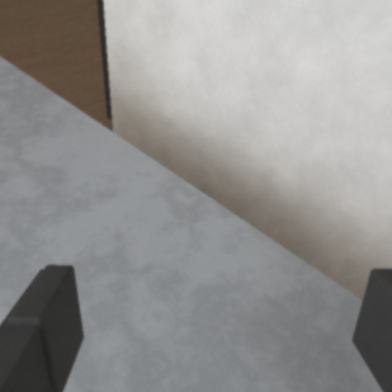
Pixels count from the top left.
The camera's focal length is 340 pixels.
Seen from the camera, the spot at column 293, row 29 lies at a depth of 452 millimetres.
Seen from the camera, the spot at column 386, row 228 lies at a depth of 491 millimetres.
Seen from the camera, the spot at column 147, row 216 lies at a depth of 252 millimetres.
Seen from the camera, the spot at column 341, row 9 lies at a depth of 408 millimetres.
